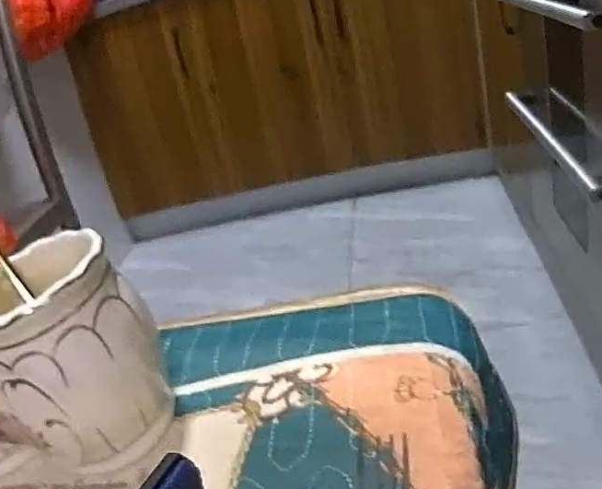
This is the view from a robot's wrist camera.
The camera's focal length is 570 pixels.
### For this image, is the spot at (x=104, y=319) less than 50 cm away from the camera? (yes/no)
yes

